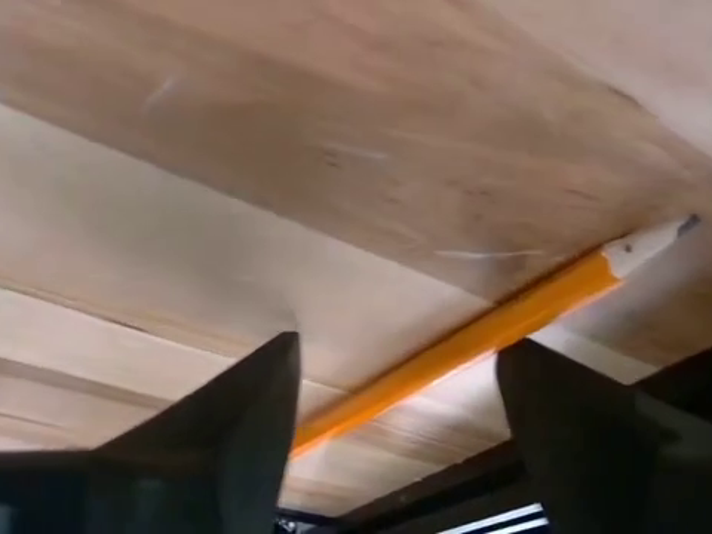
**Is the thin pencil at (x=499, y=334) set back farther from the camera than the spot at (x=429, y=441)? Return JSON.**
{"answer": false}

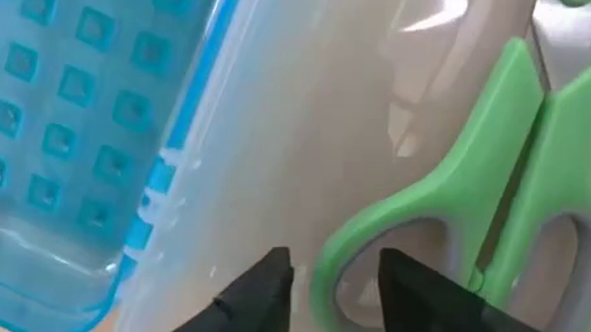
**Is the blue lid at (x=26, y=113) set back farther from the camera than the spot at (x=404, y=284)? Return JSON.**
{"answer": true}

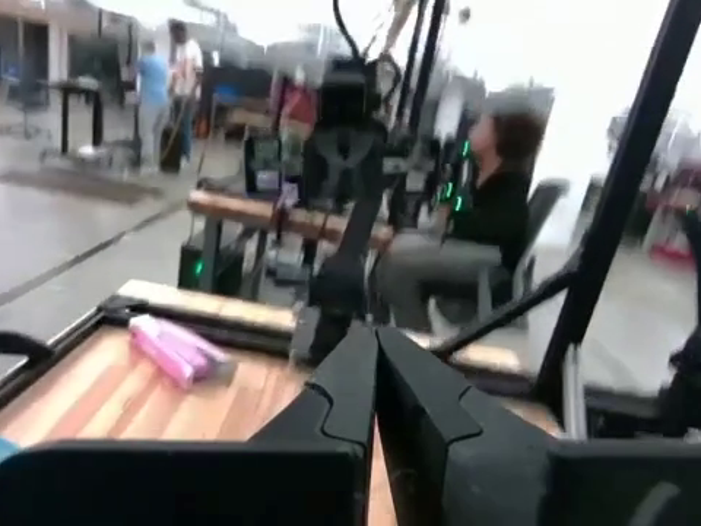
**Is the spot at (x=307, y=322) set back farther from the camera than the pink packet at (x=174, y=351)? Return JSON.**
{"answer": true}

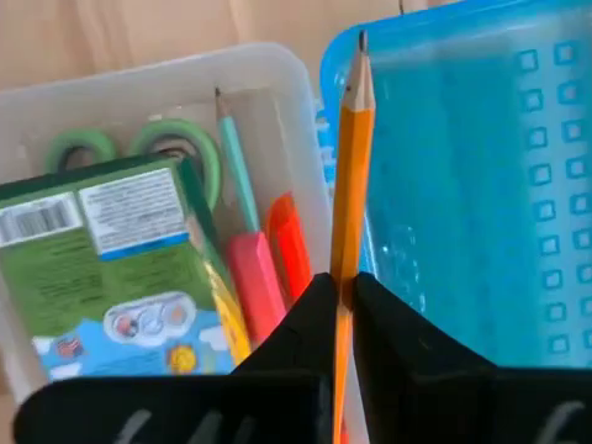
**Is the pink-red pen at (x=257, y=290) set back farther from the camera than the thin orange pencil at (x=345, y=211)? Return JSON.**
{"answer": true}

